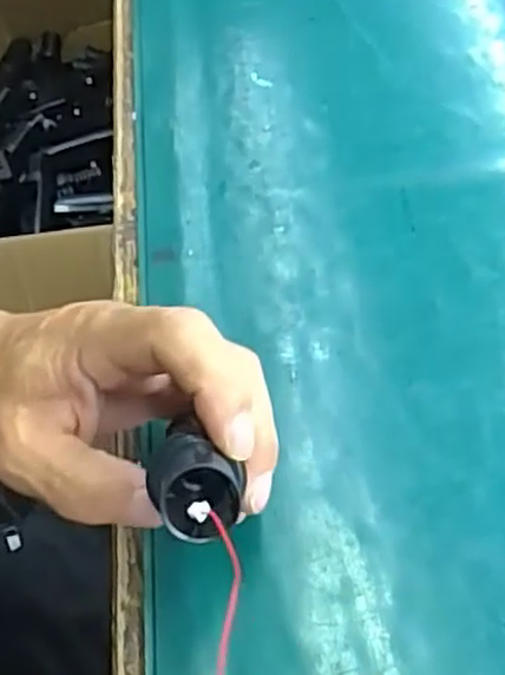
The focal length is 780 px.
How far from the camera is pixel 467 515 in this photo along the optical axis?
335 mm

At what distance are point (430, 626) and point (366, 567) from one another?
3.6cm

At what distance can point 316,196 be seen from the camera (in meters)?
0.433

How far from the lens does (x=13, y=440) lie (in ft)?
0.902

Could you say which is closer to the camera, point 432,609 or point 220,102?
point 432,609

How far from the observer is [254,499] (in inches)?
10.58

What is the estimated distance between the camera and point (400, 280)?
40.2cm

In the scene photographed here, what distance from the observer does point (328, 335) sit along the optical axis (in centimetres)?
38.6

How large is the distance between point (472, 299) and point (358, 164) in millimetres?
107

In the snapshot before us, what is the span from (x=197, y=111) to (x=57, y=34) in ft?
2.072

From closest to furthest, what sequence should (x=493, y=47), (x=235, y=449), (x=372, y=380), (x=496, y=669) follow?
(x=235, y=449) < (x=496, y=669) < (x=372, y=380) < (x=493, y=47)

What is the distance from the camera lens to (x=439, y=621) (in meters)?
0.313

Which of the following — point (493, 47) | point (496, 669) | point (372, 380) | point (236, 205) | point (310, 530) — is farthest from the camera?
point (493, 47)

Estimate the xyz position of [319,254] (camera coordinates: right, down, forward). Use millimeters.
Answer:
(36, -42, 412)

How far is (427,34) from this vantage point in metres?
0.496

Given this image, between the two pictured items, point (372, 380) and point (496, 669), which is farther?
point (372, 380)

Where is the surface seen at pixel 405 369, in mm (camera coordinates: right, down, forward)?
(75, 17, 376)

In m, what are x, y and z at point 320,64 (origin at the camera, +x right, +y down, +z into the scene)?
(0.043, -0.168, 0.499)

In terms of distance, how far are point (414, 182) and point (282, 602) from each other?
0.239 meters

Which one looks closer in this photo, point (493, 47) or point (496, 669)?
point (496, 669)

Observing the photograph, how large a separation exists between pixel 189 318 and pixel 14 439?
0.078 meters

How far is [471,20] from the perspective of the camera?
0.496m

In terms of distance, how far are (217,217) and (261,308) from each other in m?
0.064
